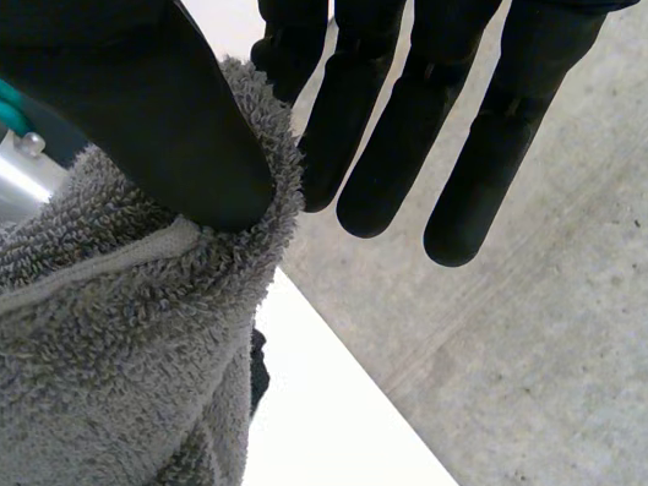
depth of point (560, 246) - 68 centimeters
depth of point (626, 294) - 64 centimeters
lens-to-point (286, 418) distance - 53 centimeters
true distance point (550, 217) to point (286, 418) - 46 centimeters
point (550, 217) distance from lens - 70 centimeters
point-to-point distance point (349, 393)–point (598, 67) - 58 centimeters
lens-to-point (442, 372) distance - 74 centimeters
